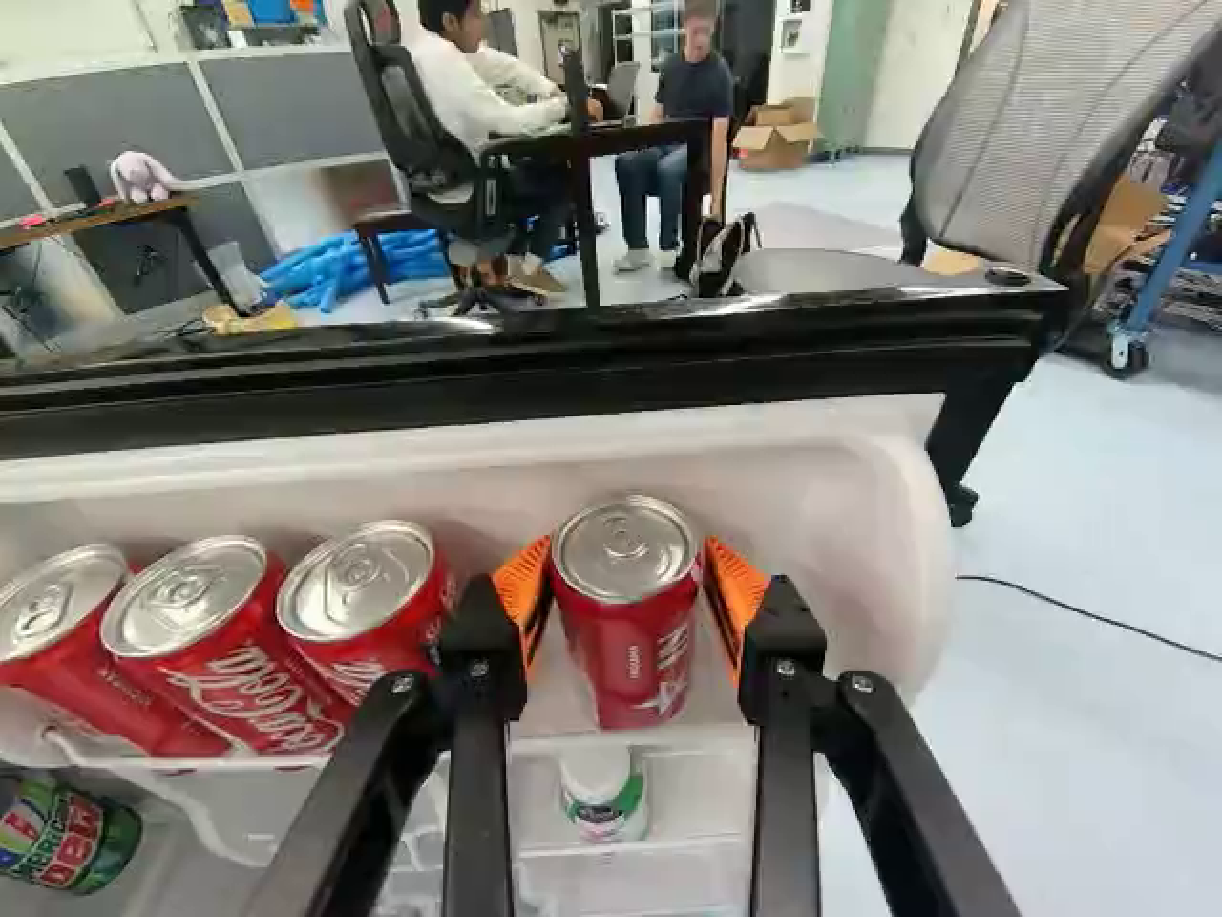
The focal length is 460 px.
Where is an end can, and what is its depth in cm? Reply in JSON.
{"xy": [629, 619], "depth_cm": 15.7}
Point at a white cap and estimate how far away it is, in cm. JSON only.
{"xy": [606, 788], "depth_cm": 25.9}
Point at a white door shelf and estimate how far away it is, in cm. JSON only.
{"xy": [869, 526], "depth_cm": 17.9}
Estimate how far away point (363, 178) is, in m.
3.00
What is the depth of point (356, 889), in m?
0.09
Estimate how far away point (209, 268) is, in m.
2.28
